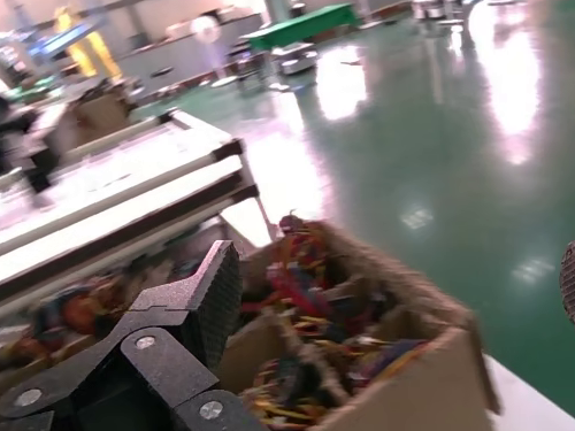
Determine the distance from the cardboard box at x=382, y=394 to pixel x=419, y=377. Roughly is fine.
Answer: 30 mm
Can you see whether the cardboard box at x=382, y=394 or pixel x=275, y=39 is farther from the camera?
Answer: pixel x=275, y=39
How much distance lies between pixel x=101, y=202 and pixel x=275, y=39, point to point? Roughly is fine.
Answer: 4333 mm
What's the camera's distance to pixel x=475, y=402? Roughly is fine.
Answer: 357 mm
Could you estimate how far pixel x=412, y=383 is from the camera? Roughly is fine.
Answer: 329 mm
